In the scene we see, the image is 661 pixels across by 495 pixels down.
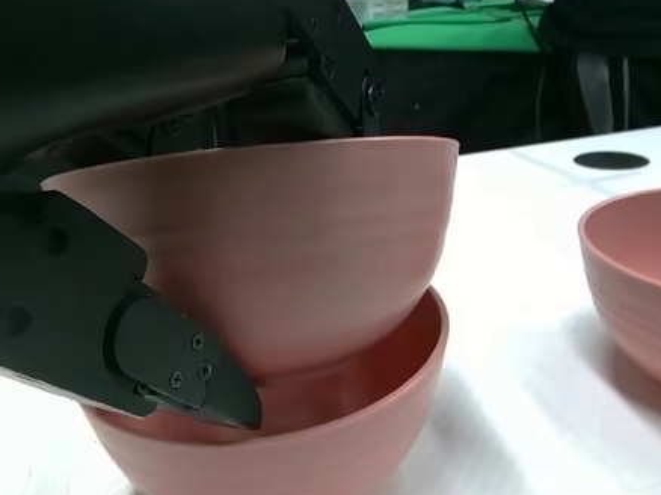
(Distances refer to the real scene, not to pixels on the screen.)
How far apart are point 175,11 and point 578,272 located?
319 millimetres

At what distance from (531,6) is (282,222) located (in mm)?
1092

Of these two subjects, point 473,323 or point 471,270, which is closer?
point 473,323

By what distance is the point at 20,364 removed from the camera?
8.7 centimetres

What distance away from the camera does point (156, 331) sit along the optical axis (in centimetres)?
11.0

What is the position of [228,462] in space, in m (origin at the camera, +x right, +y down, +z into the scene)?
(-0.025, 0.052, 0.146)

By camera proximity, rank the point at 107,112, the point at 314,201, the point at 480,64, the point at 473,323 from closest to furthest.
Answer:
1. the point at 107,112
2. the point at 314,201
3. the point at 473,323
4. the point at 480,64

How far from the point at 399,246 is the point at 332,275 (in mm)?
18

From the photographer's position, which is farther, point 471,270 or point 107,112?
point 471,270

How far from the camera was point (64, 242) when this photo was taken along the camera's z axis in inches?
3.59

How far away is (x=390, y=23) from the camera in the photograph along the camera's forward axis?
0.887 meters

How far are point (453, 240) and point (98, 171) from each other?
30.8 centimetres

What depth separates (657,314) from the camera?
0.692 feet

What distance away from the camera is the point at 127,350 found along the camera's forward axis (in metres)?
0.103

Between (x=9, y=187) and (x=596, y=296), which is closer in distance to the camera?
(x=9, y=187)

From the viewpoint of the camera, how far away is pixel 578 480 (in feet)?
0.671

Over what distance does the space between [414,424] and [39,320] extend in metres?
0.116

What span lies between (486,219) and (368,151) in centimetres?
32.5

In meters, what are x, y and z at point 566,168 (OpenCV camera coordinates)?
(0.204, -0.069, 0.526)

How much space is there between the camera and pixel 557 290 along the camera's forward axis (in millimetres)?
325

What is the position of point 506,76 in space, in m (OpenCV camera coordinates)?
(0.263, -0.258, 0.902)

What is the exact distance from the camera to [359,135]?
0.435 ft

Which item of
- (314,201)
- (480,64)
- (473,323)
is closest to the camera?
(314,201)
